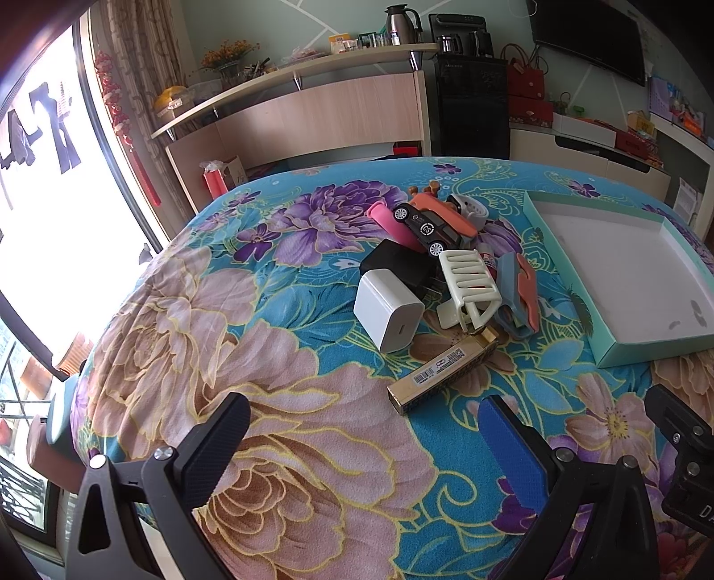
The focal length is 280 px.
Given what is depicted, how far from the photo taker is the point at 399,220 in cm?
20.7

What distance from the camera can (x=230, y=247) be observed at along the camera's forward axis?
0.32 m

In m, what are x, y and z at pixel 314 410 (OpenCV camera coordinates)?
(-0.031, 0.062, 0.167)

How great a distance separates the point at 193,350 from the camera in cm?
22.1

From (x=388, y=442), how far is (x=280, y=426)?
71mm

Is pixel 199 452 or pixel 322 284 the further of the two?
pixel 322 284

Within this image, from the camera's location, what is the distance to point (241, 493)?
0.13 m

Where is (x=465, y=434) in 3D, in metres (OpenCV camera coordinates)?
(0.060, 0.070, 0.140)

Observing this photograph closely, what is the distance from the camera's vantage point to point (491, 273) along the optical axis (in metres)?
0.20

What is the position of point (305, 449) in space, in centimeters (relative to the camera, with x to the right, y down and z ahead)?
(-3.4, 8.3, 15.1)

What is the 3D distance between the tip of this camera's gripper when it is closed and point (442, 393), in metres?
0.06

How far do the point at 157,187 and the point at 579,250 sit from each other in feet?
5.41

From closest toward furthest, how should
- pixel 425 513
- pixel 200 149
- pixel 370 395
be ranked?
pixel 425 513 < pixel 370 395 < pixel 200 149

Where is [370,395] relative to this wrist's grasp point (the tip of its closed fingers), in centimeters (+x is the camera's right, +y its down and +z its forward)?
(0.6, 1.6, 3.8)

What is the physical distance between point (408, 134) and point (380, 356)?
4.753ft

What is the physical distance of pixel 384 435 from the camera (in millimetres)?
151

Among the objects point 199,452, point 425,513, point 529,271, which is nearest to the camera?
point 199,452

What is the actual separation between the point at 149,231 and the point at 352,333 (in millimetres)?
1618

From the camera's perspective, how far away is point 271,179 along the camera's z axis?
1.599 feet

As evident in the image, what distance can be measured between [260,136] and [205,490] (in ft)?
5.72

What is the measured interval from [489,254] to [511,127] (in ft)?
4.15

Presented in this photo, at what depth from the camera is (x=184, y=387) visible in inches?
7.72

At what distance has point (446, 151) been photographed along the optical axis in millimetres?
1110

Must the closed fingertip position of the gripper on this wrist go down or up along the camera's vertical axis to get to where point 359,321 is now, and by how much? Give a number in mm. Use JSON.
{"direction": "up", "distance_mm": 30}

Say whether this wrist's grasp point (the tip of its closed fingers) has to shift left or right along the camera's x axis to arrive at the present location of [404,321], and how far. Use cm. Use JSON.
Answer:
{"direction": "right", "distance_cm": 2.7}

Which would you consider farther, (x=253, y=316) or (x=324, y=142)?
(x=324, y=142)

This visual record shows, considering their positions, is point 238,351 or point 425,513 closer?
point 425,513
